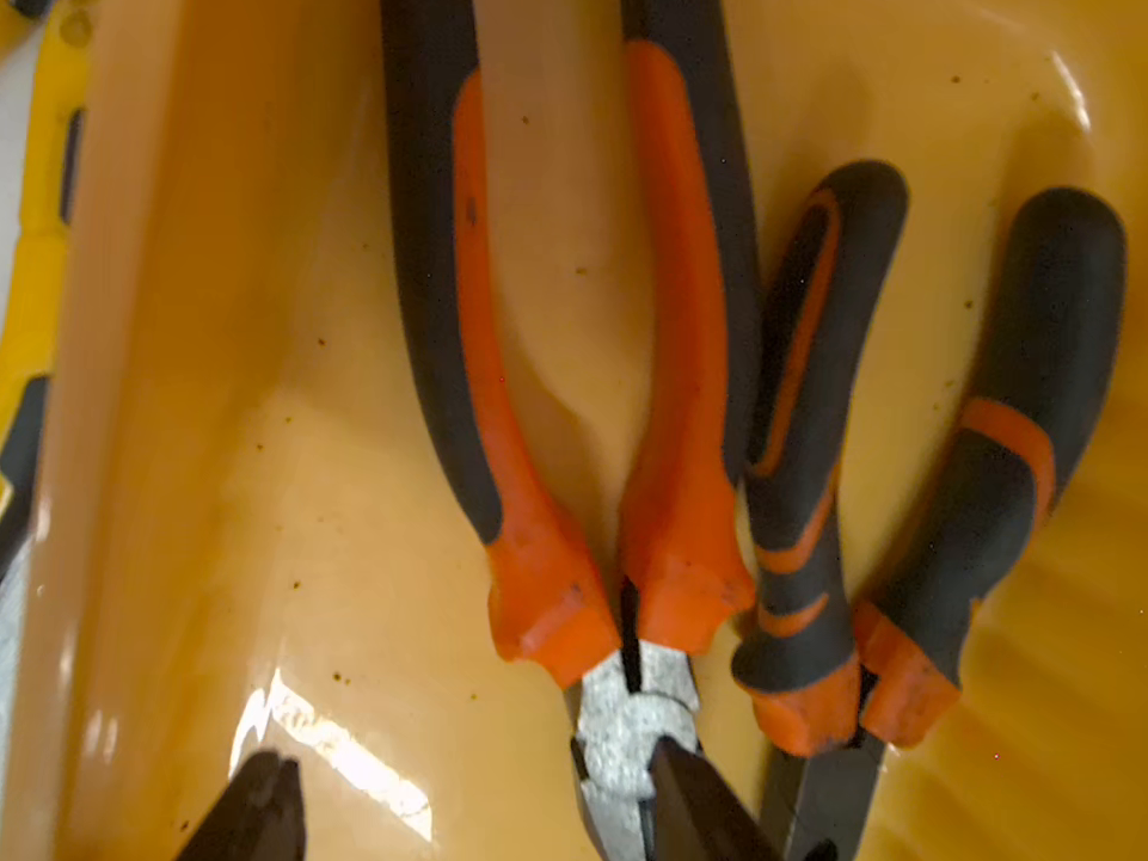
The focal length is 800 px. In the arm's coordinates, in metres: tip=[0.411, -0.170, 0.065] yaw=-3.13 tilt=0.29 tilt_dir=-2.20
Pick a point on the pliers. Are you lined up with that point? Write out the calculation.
Pliers: pixel (613, 660)
Going straight down, the gripper lands at: (421, 582)
Offset right in the image ≈ 0.030 m
Offset up in the image ≈ -0.008 m
Image right, in the arm's axes = (cos(yaw), sin(yaw)) = (cos(-3.13), sin(-3.13)) = (-1.000, -0.012)
Image up, in the arm's axes = (-sin(yaw), cos(yaw)) = (0.012, -1.000)
Move = offset right · image right + offset up · image up = 0.030 · (-1.000, -0.012) + (-0.008) · (0.012, -1.000) = (-0.030, 0.008) m
Target = tip + move = (0.411, -0.170) + (-0.030, 0.008) = (0.381, -0.162) m
Distance to move = √((-0.030)² + 0.008²) = 0.031 m
Lined up (within 0.02 m)? 0.031 ≥ 0.02, so no
